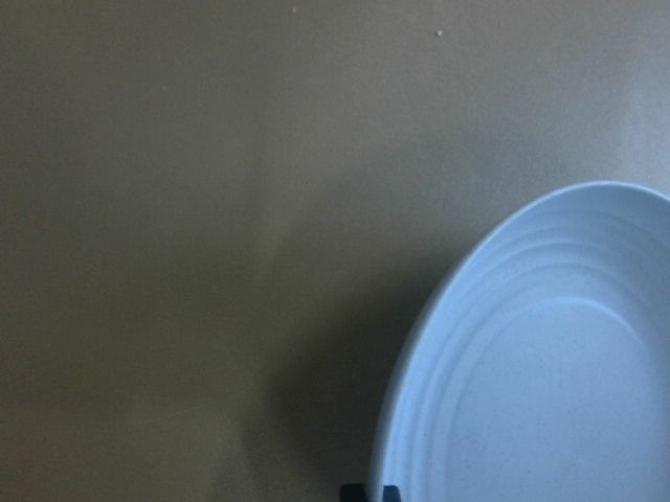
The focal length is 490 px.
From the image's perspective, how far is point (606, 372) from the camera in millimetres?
228

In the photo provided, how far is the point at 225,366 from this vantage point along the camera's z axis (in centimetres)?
17.8

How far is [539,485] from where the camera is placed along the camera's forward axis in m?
0.209

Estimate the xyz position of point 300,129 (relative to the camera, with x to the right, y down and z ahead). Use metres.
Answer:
(-0.013, -0.048, 0.189)

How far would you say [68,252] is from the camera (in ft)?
0.526

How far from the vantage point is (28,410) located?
156mm

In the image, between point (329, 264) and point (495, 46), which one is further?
point (495, 46)

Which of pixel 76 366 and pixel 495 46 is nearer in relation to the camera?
pixel 76 366

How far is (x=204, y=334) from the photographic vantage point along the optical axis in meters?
0.176

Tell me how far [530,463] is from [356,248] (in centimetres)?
11.9

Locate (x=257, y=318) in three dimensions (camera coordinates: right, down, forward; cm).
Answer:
(-2.9, 2.4, 18.2)

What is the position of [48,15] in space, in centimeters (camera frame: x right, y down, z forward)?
(-9.4, -7.9, 15.9)

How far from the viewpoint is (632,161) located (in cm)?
25.2

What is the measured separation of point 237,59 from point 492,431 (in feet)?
0.587

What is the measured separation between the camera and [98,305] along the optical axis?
0.164 meters

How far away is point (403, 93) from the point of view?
205 millimetres

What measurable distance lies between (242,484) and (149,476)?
0.033m

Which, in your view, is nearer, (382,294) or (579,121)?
(382,294)

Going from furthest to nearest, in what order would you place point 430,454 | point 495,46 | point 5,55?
point 495,46
point 430,454
point 5,55

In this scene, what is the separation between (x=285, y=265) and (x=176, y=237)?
0.041 meters

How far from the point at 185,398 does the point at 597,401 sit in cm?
18.2

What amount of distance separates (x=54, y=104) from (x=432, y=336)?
153mm

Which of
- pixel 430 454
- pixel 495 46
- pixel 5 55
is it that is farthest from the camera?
pixel 495 46
